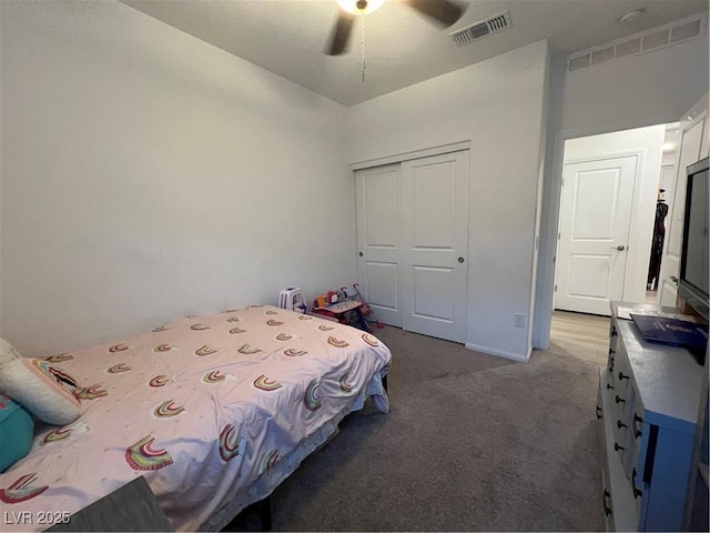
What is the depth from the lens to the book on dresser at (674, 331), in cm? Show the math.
Edges: (634, 324), (708, 335)
Physical size across the view: about 33.8 cm
Size in pixels = sqrt((708 - 634)^2 + (335 - 324)^2) = 75 px
Focal length: about 290 px
Distance from the camera = focal length * physical size / size in pixels = 290 * 33.8 / 75 = 130.7 cm
